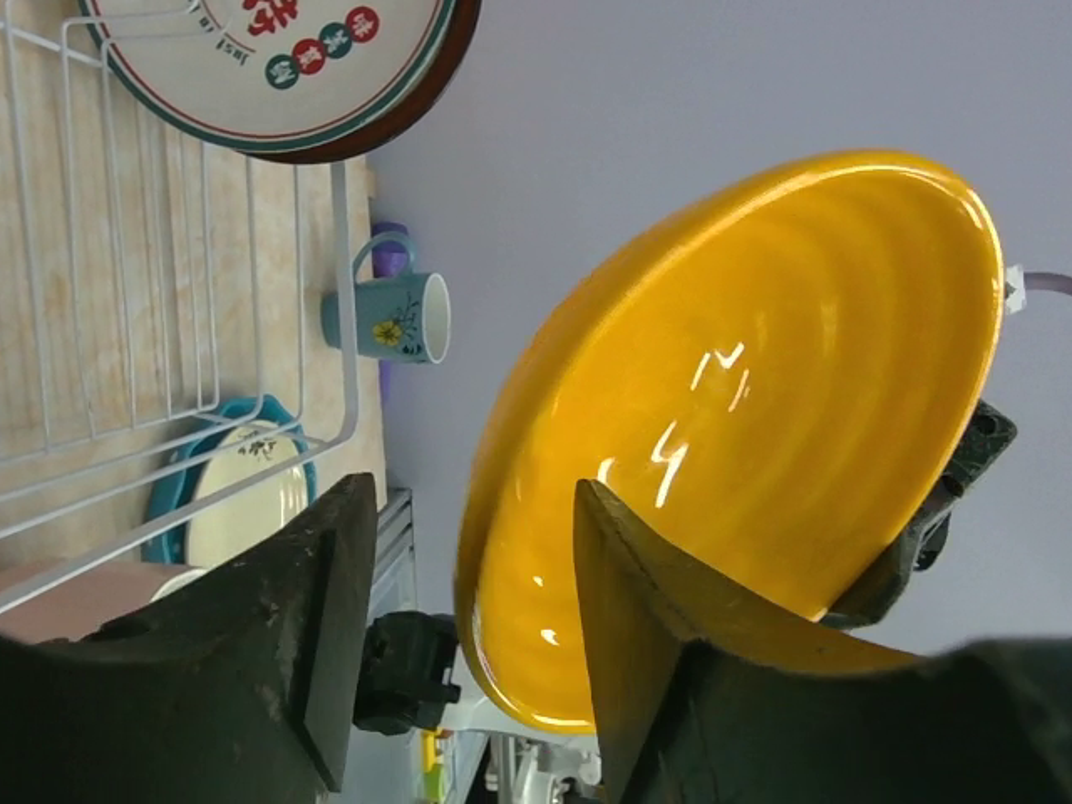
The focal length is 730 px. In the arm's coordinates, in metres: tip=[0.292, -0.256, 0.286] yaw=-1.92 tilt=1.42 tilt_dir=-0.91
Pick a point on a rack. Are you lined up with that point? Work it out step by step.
Rack: pixel (41, 272)
Going straight down, the gripper lands: left of the image
Offset right in the image: about 0.137 m
Offset up in the image: about 0.111 m
Image right, in the arm's axes = (cos(yaw), sin(yaw)) = (cos(-1.92), sin(-1.92)) = (-0.342, -0.940)
Image up, in the arm's axes = (-sin(yaw), cos(yaw)) = (0.940, -0.342)
Move = offset right * image right + offset up * image up = 0.137 * (-0.342, -0.940) + 0.111 * (0.940, -0.342) = (0.057, -0.167) m
Goal = tip + move = (0.292, -0.256) + (0.057, -0.167) = (0.349, -0.423) m
Distance to move = sqrt(0.057^2 + (-0.167)^2) = 0.176 m
Lined up (within 0.02 m)? 0.176 >= 0.02, so no
